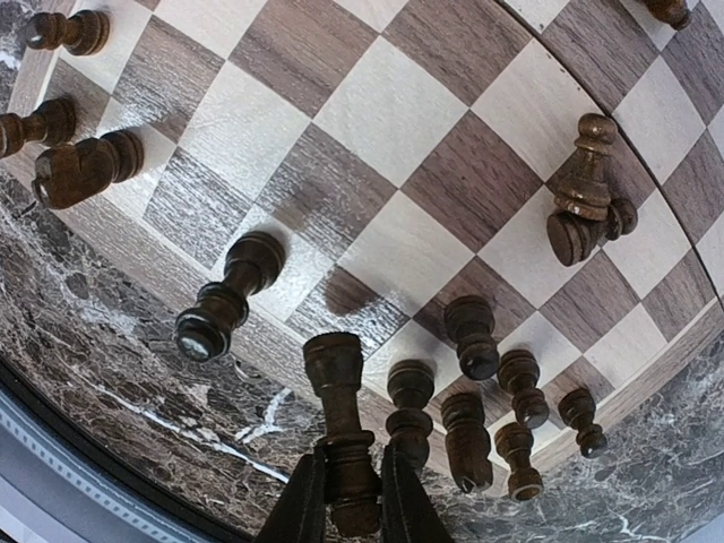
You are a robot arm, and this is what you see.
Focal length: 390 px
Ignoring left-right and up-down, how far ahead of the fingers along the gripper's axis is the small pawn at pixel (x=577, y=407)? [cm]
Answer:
about 3.0 cm
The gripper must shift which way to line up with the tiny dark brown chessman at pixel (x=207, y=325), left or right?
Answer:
left
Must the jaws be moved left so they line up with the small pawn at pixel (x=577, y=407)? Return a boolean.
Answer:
false
